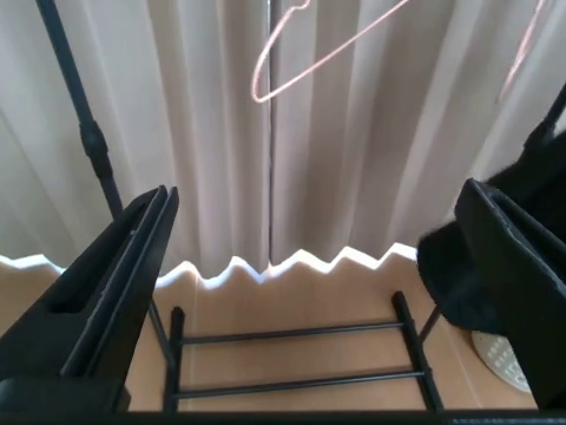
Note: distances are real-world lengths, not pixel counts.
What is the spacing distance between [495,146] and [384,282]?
596 mm

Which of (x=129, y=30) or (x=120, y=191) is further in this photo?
(x=120, y=191)

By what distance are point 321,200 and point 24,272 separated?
3.628 ft

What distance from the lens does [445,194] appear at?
128.4cm

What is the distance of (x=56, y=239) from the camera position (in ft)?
4.221

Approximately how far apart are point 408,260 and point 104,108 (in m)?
1.171

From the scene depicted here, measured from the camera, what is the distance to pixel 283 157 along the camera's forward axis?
107.9 centimetres

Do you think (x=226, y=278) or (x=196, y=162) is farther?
(x=226, y=278)

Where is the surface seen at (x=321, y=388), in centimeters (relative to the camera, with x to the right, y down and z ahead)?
(11.4, 52.7, 115.3)

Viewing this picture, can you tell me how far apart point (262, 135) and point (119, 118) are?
355mm

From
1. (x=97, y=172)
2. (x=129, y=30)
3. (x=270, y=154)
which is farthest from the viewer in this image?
(x=270, y=154)

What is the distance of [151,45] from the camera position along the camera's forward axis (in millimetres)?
845

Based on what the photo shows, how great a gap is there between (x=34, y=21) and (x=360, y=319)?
1.203 m

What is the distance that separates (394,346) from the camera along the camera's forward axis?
1.254 m

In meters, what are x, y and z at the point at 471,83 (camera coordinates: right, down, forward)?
(0.503, -0.346, 1.023)

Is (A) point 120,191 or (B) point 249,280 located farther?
(B) point 249,280

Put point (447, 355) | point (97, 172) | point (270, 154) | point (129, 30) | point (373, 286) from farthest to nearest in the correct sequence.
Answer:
point (373, 286), point (447, 355), point (270, 154), point (129, 30), point (97, 172)

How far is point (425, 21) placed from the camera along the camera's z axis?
2.873 feet

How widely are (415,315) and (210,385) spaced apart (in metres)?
0.718

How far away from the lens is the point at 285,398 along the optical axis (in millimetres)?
1131

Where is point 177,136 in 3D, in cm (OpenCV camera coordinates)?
(-27.6, -20.0, 101.3)

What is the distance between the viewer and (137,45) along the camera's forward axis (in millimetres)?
844

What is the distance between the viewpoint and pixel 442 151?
1.186 metres
